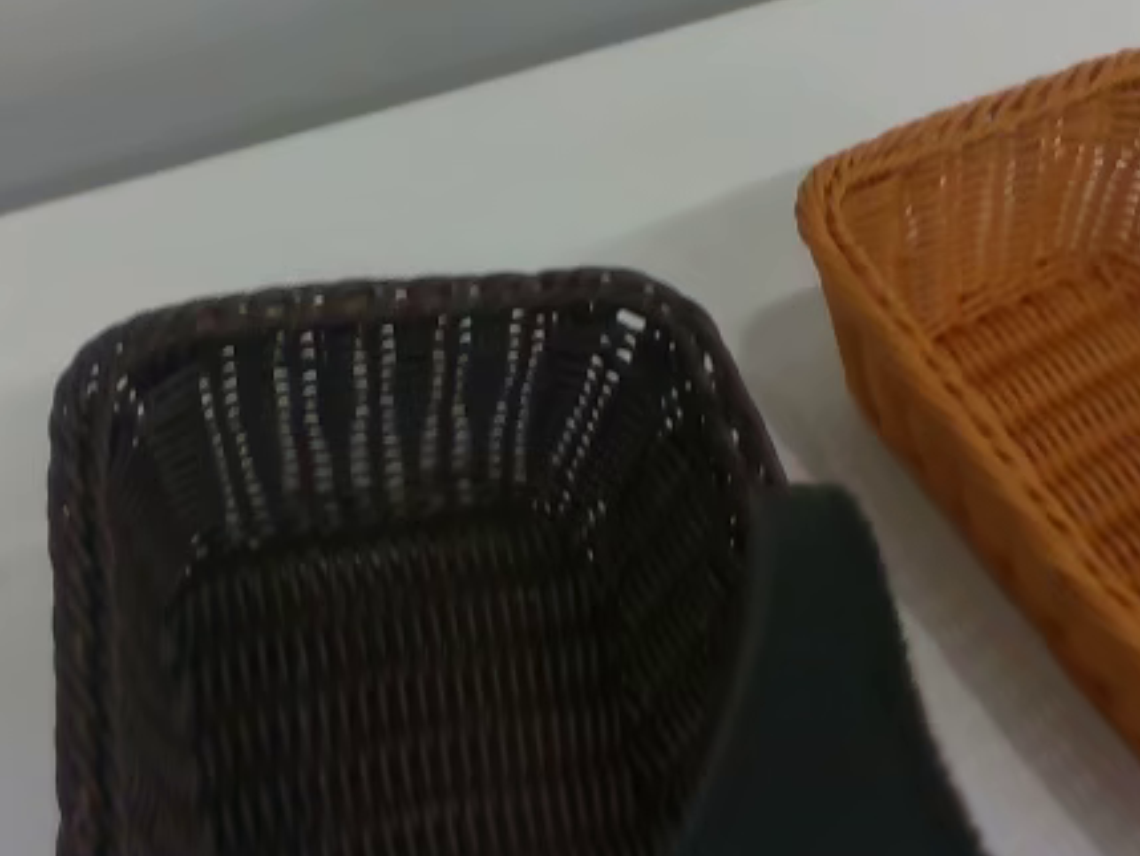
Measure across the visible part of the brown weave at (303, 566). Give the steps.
Physical size ≈ 19.2 cm
Edges: (54, 566), (742, 566)
Apparent size = 742 − 54 = 688 px
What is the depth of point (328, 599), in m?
0.54
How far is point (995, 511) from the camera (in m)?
0.53
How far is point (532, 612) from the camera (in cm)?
54.1
